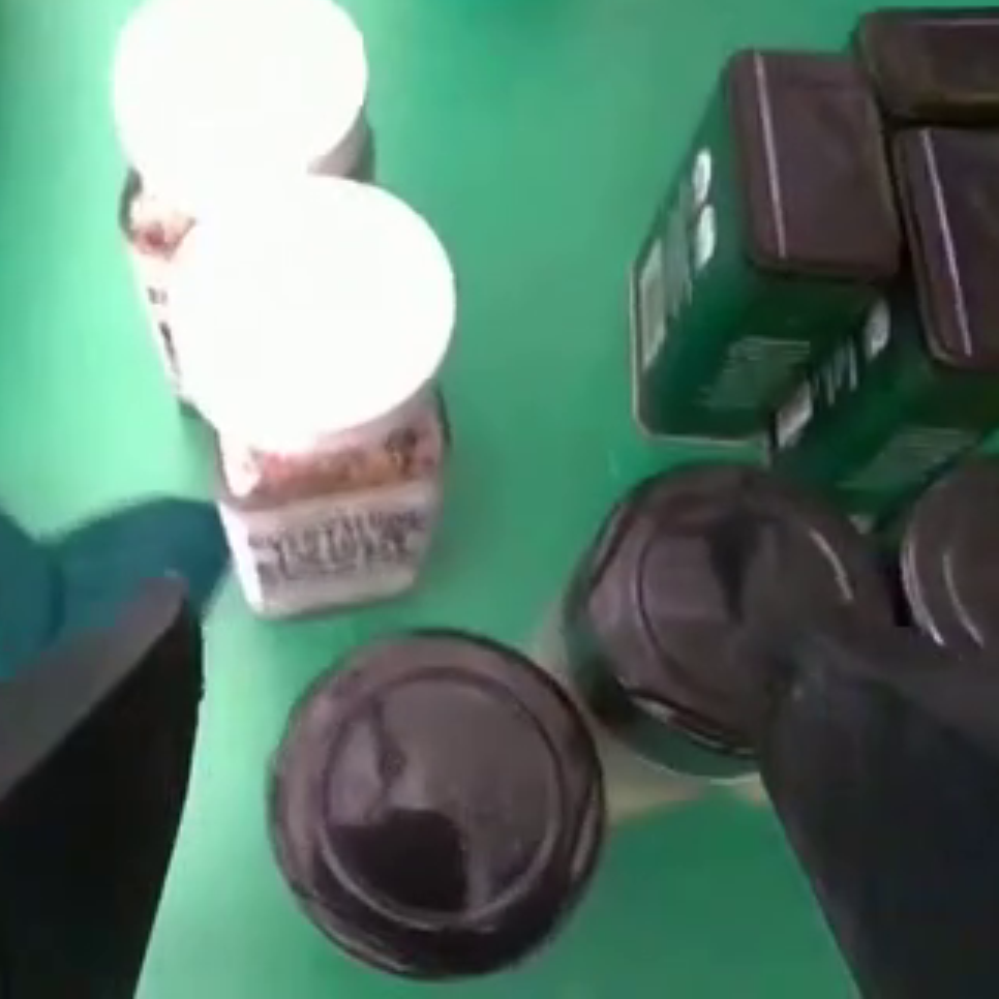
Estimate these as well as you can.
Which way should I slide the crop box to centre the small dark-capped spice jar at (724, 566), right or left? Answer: Right
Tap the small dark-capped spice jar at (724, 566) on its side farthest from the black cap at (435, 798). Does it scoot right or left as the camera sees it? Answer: Left
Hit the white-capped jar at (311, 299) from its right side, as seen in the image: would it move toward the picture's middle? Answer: No
